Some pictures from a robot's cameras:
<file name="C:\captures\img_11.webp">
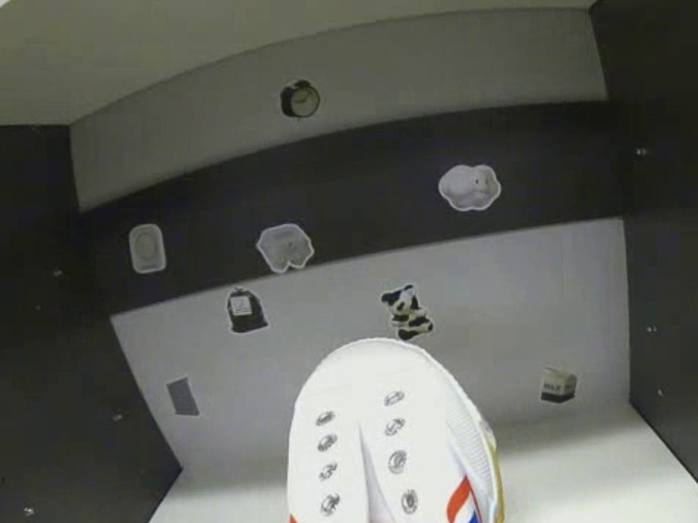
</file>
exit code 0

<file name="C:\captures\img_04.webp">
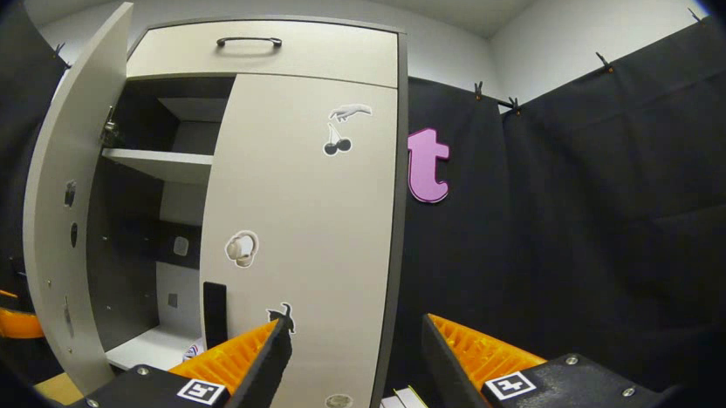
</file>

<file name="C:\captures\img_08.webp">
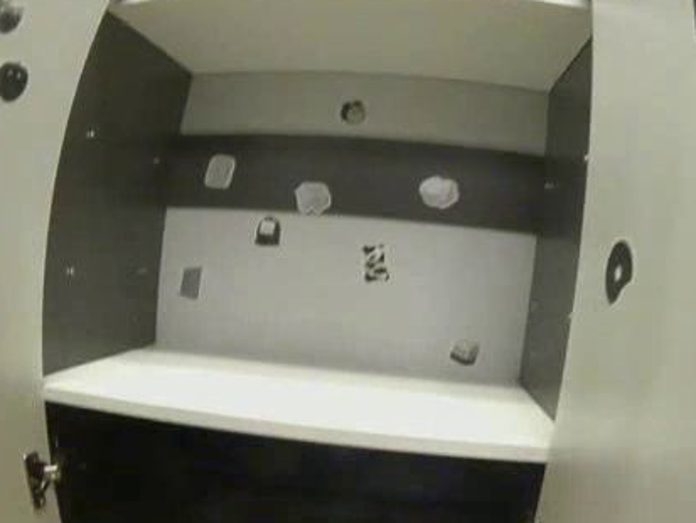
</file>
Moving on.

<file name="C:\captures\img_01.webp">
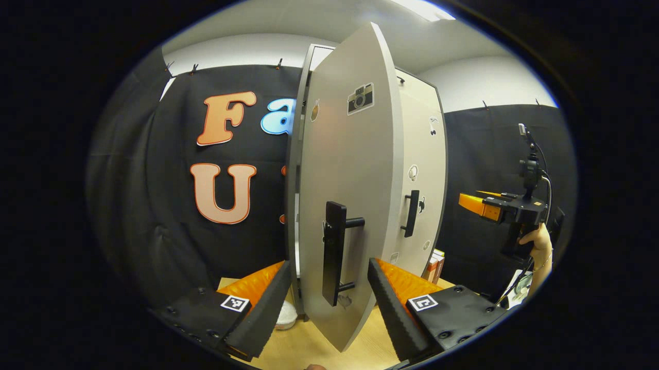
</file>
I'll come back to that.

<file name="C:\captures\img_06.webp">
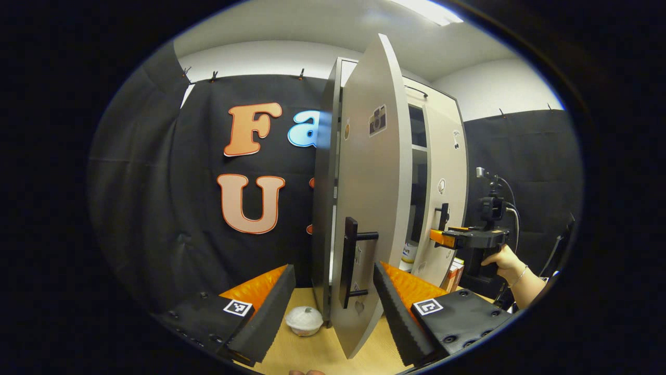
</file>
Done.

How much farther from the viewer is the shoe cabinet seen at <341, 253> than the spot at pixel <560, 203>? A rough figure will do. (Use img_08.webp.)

Estimated 11cm.

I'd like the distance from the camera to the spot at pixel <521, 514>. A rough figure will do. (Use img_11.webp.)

Somewhere near 27cm.

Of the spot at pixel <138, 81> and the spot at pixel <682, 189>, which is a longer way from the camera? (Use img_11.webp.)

It's the spot at pixel <138, 81>.

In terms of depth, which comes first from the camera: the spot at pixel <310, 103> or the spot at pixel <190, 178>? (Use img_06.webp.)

The nearer one is the spot at pixel <190, 178>.

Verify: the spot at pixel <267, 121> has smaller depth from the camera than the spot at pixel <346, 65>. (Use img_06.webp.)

No.

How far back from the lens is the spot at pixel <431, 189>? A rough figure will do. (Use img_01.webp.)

47cm or so.

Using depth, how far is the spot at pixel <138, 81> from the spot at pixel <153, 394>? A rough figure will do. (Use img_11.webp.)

They're about 33cm apart.

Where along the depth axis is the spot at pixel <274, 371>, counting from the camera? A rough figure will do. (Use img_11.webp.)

Somewhere near 41cm.

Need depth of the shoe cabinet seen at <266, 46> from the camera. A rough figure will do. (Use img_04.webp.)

Maybe 33cm.

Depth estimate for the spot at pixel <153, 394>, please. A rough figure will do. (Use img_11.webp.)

Around 42cm.

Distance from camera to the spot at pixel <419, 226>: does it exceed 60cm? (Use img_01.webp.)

No.

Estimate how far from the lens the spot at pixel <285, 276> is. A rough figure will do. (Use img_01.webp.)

The depth is 12cm.

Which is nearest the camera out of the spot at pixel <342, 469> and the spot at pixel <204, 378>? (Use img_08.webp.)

The spot at pixel <204, 378> is the nearer one.

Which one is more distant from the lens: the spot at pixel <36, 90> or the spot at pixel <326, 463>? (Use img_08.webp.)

The spot at pixel <326, 463>, it's more distant.

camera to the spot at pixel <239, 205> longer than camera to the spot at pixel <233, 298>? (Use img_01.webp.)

Yes.

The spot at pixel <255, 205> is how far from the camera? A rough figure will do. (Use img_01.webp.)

It's roughly 66cm from the lens.

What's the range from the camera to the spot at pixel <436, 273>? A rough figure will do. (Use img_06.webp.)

46cm.

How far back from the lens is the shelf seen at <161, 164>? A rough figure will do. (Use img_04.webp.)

About 40cm from the camera.

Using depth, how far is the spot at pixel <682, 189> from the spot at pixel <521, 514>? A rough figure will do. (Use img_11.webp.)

It's about 28cm.

